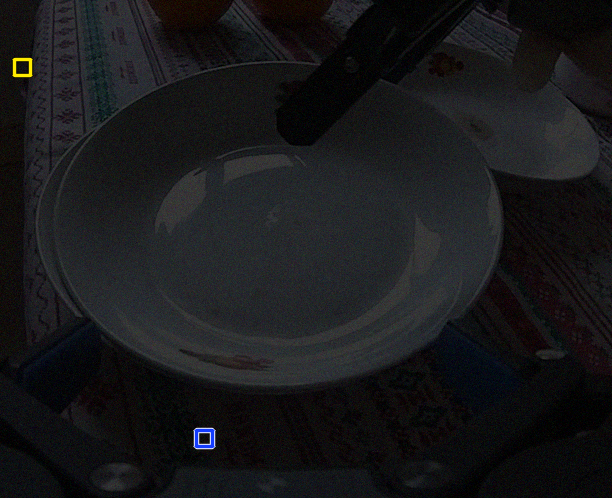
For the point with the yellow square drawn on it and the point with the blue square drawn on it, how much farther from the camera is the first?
0.771 meters, approximately.

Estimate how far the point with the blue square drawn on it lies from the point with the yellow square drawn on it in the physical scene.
That's roughly 1.053 meters.

